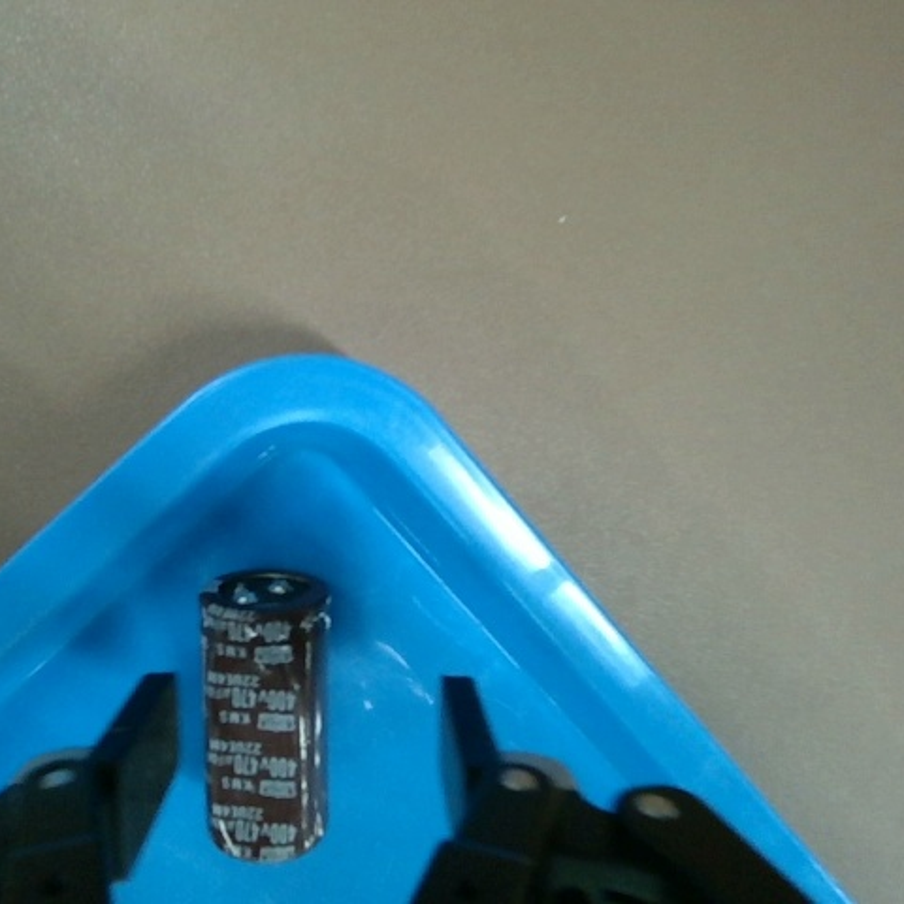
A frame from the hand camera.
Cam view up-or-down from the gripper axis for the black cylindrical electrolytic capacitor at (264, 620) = up
